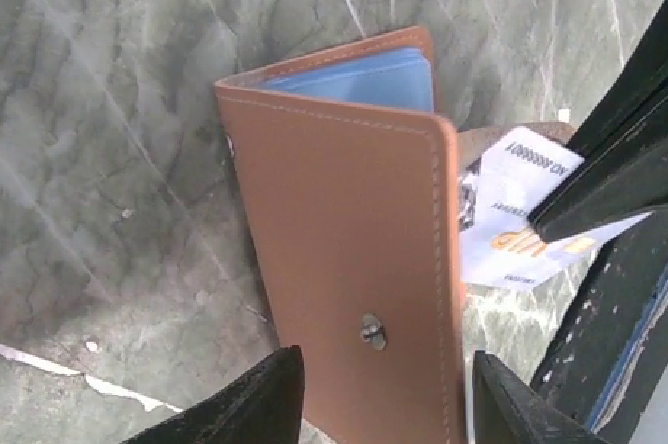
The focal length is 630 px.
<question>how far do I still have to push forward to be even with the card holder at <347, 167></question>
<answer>2.2 centimetres</answer>
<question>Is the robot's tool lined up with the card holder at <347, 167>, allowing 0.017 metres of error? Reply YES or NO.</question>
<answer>NO</answer>
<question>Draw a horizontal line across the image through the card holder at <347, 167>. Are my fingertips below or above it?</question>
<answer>below</answer>
